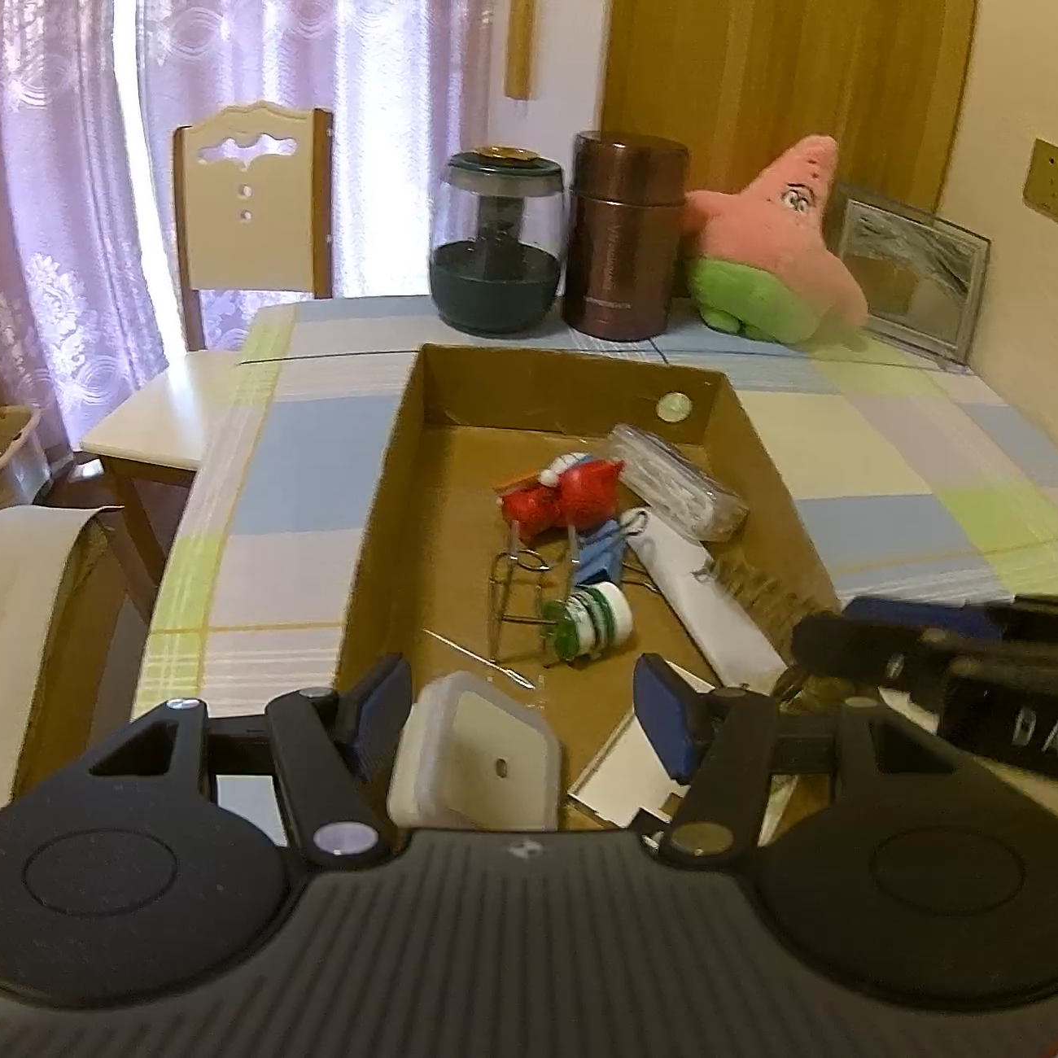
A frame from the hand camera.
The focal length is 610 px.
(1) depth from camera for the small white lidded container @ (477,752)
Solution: ~20.1cm
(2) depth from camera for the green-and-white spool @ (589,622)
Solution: ~27.6cm
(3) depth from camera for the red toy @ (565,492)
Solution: ~33.2cm
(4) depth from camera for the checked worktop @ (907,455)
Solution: ~45.7cm
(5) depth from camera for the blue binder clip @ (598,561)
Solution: ~32.3cm
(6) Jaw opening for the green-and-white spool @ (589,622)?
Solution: ~4.1cm
